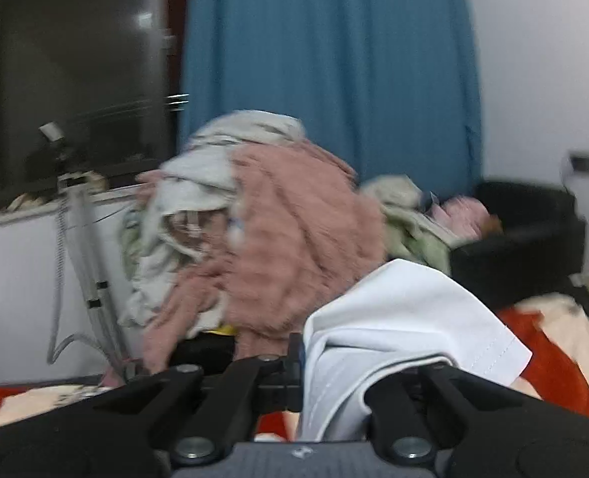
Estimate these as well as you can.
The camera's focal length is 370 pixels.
Q1. farther from camera: the point at [37, 303] or the point at [148, 262]?
A1. The point at [37, 303].

Q2. Would you say the point at [221, 123] sits under 530 mm away from the camera?
A2. No.

Q3. In terms of depth, which comes first from the camera: the point at [262, 300] or the point at [157, 108]?
A3. The point at [262, 300].

Q4. Could you estimate how far the point at [577, 62] is from the camera? A rough figure will do.
A4. About 1029 mm.

Q5. Can you tell how far the point at [445, 215] is from the camera? A rough figure will do.
A5. About 1126 mm.

Q6. need distance the point at [148, 262] to the point at [445, 215]
A rough figure will do.
A6. About 905 mm.

